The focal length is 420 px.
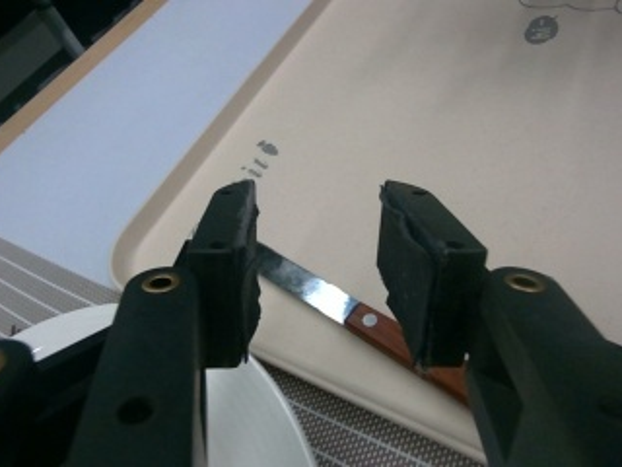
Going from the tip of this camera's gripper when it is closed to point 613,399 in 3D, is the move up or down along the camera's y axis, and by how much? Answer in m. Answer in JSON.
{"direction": "down", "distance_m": 0.019}

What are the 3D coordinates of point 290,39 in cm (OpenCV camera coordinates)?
(-1.7, -15.8, 34.4)

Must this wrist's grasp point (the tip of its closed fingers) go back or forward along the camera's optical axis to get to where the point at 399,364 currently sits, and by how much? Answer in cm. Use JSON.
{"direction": "forward", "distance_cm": 6.1}

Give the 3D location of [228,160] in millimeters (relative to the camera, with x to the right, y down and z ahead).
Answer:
(-56, -49, 281)

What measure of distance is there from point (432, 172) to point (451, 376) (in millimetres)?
115

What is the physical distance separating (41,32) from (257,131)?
178.5cm

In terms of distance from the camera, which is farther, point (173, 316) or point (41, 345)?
point (41, 345)

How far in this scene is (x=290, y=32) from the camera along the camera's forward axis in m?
0.345

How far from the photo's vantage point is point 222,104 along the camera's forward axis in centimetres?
32.9

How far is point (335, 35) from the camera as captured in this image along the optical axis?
0.343 m

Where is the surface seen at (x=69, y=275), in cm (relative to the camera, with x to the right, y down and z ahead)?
(-15.2, 2.6, 25.7)

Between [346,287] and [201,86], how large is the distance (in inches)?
9.46

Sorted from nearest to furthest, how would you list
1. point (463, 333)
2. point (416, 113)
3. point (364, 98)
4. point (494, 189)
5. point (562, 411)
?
point (562, 411) → point (463, 333) → point (494, 189) → point (416, 113) → point (364, 98)

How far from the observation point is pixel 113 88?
15.45 inches

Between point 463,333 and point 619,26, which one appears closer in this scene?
point 463,333

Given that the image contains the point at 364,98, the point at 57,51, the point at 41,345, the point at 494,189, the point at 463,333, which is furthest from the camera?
the point at 57,51

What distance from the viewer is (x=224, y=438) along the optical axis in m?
0.148

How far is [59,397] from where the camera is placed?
6.4 centimetres

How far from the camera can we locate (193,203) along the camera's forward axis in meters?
0.264

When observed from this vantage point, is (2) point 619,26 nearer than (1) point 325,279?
No

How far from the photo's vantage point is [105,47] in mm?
483

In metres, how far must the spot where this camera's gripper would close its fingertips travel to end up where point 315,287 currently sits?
0.094

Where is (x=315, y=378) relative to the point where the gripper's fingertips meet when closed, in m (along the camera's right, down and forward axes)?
(-0.003, 0.056, 0.056)

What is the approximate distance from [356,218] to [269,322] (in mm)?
71

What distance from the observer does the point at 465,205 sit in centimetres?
21.4

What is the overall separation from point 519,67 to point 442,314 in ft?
0.787

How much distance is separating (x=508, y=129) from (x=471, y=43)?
91 mm
